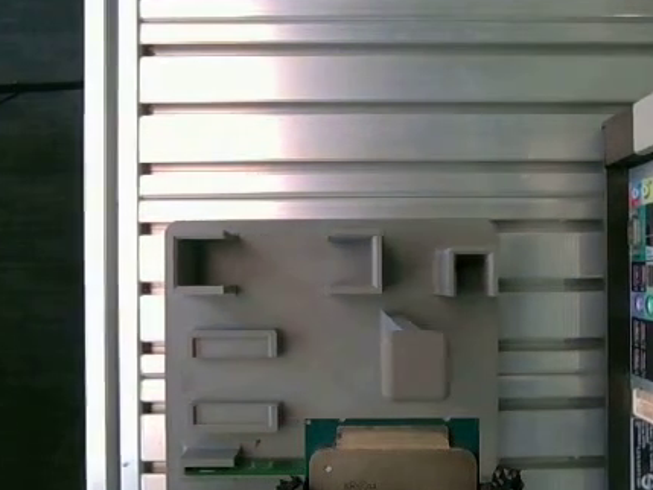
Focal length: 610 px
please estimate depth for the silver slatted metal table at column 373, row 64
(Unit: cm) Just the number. 40.6
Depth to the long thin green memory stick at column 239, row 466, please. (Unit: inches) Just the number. 14.8
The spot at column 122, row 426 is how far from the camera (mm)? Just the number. 402
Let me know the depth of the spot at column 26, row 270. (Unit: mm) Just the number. 1253
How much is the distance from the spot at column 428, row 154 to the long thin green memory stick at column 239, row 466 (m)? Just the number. 0.235
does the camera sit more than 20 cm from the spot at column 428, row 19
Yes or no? yes
